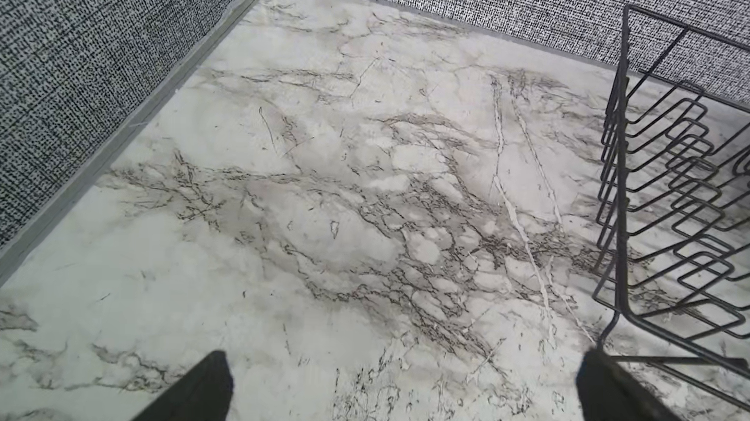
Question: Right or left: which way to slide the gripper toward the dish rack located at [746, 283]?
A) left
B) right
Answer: B)

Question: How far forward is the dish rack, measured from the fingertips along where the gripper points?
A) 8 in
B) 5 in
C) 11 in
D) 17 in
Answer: A)

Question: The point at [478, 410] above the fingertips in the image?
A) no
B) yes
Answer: A)

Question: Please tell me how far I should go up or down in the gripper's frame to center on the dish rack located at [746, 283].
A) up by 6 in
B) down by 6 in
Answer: B)

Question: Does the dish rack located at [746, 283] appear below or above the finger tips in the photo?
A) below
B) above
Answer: B)

